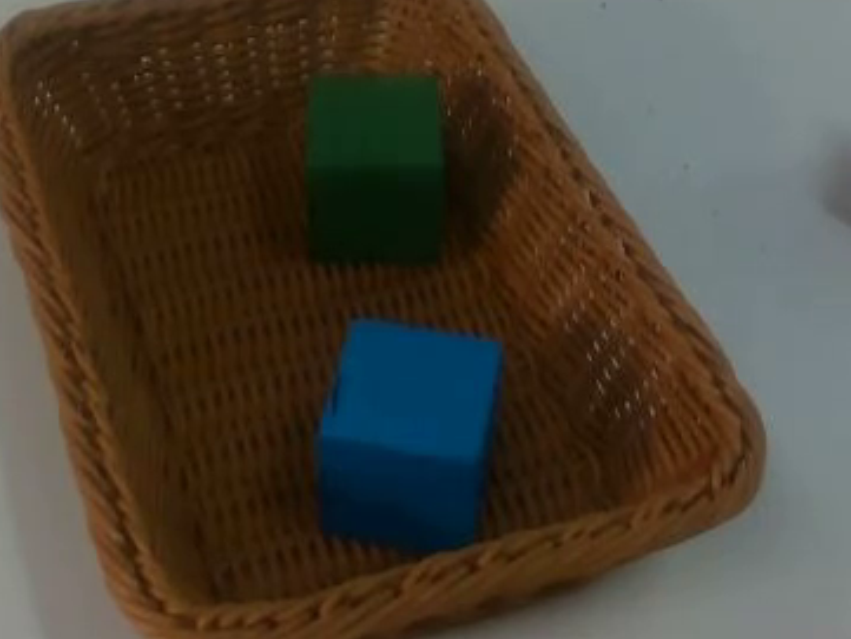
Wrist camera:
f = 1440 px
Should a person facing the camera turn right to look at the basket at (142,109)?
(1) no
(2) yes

2

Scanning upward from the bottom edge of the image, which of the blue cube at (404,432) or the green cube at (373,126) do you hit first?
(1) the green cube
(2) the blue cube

2

